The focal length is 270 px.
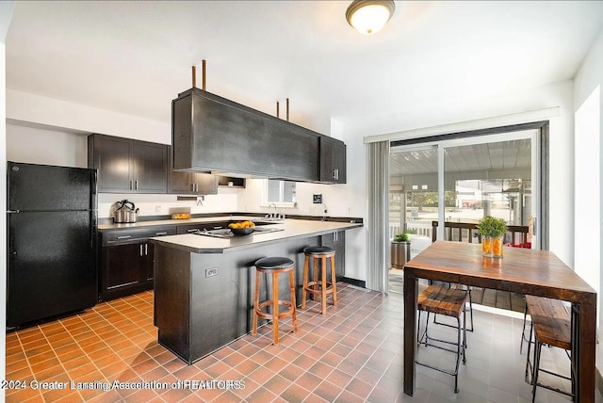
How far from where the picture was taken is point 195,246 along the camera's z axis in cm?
214

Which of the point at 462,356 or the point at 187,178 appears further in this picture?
the point at 187,178

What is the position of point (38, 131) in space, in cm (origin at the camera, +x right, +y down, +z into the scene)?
(-340, -91, 352)

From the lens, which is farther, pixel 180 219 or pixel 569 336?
pixel 180 219

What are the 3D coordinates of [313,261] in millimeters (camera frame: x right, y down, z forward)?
(157, 800, 3641)

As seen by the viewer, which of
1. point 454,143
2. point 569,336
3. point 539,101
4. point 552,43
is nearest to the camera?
point 569,336

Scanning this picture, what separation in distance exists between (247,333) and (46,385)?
1.48 meters

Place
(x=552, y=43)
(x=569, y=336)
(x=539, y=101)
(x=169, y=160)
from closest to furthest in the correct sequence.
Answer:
(x=569, y=336) < (x=552, y=43) < (x=539, y=101) < (x=169, y=160)

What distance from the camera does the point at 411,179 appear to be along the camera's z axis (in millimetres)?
5871

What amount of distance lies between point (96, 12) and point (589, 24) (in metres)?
3.31

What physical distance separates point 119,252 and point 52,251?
0.69m

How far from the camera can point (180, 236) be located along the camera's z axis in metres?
2.67

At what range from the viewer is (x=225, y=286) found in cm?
247

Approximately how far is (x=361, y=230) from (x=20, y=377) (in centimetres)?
375

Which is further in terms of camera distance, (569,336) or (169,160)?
(169,160)

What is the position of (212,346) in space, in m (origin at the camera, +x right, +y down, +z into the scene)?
(-0.77, 1.25, 2.35)

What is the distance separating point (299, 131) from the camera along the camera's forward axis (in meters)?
3.45

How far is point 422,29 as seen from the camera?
1927 mm

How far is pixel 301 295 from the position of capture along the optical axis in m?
3.43

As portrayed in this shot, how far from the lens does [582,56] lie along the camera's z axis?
7.51 feet

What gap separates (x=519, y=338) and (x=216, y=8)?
12.4 ft

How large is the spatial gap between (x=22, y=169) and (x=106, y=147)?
1.09 m

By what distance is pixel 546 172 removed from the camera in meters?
2.85
